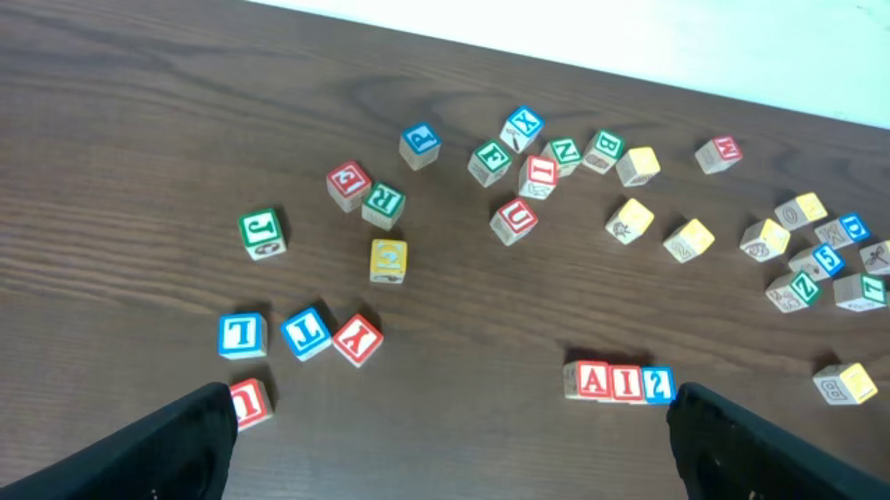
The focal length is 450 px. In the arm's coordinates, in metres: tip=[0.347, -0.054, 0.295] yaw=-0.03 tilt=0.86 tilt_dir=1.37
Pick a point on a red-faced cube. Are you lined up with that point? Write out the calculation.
Red-faced cube: at (356, 339)
Spot straight below the gripper: (374, 427)
Offset right in the picture: about -0.020 m
Offset up in the picture: about 0.065 m
Picture right, in the arm's axes = (cos(yaw), sin(yaw)) = (cos(-0.03), sin(-0.03)) = (1.000, -0.030)
Picture up, in the arm's axes = (-sin(yaw), cos(yaw)) = (0.030, 1.000)
Move = offset right * picture right + offset up * picture up = -0.020 * (1.000, -0.030) + 0.065 * (0.030, 1.000) = (-0.018, 0.066) m
Target = tip + move = (0.347, -0.054) + (-0.018, 0.066) = (0.329, 0.012) m
Distance to move = sqrt((-0.018)^2 + 0.066^2) = 0.068 m
Lined up (within 0.02 m)? 0.068 >= 0.02, so no
